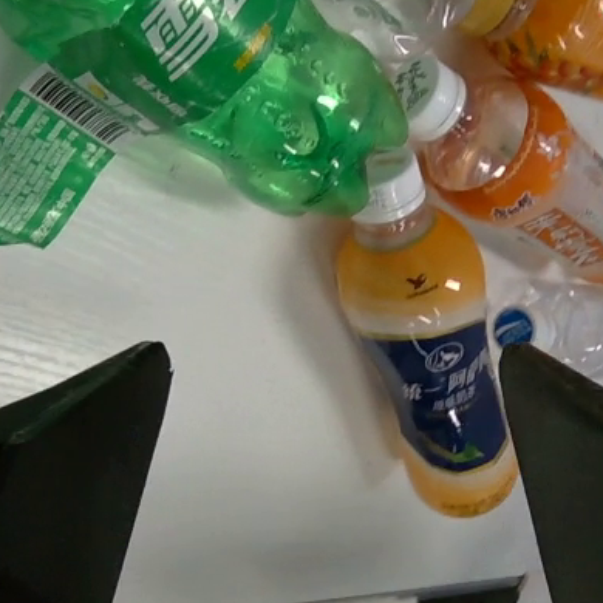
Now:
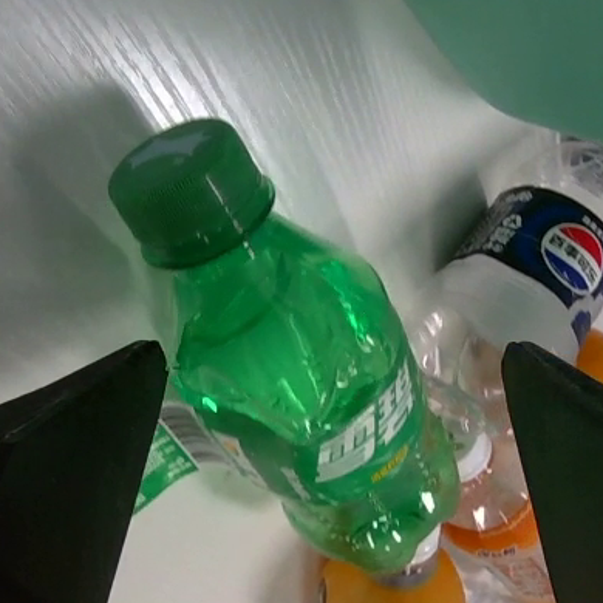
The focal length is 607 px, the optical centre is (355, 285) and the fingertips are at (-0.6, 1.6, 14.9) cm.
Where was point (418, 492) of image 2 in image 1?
[322, 98]
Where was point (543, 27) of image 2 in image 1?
out of view
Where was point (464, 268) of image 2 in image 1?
out of view
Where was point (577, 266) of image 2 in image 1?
out of view
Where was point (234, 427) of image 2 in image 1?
[80, 60]
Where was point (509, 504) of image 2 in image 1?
[505, 149]
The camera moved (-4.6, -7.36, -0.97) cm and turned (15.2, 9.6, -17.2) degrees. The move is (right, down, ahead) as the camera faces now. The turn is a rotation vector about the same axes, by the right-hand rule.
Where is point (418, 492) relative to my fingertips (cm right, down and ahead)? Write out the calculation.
In image 1: (322, 98)
Lens distortion: small
Without the rotation = (322, 98) rotated by (-15.2, -9.6, 17.2) degrees = (255, 245)
Disparity in y = 245 − 492 = -247 px
Pixels from centre = 245 − 285 = -40 px
Depth = (focal length × move down − pixels from centre × move ahead) / disparity = (607 × (-7.36) − (-40) × (-0.97)) / (-247) = (-4467.52 − 38.8) / (-247) = -4506.32 / (-247) = 18.2 cm
Right of the camera = (x − centre x) × depth / focal length = (418 − 355) × 18.2 / 607 = 1.9 cm
Down from the camera = (y − centre y) × depth / focal length = (492 − 285) × 18.2 / 607 = 6.2 cm
Offset = (right, down, depth) − fingertips = (1.9, 6.2, 18.2) − (-0.6, 1.6, 14.9) = (2.5, 4.6, 3.3) cm
Would the fingertips close on that exact spot? no
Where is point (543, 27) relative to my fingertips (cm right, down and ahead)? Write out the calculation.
In image 1: out of view, so can't triangulate
Depth by eye ≈ 15.2 cm
Right of the camera = (x − centre x) × depth / focal length = (543 − 355) × 15.2 / 607 = 4.7 cm
Down from the camera = (y − centre y) × depth / focal length = (27 − 285) × 15.2 / 607 = -6.5 cm
Offset = (right, down, depth) − fingertips = (4.7, -6.5, 15.2) − (-0.6, 1.6, 14.9) = (5.3, -8.1, 0.3) cm
Would the fingertips close on that exact spot? no
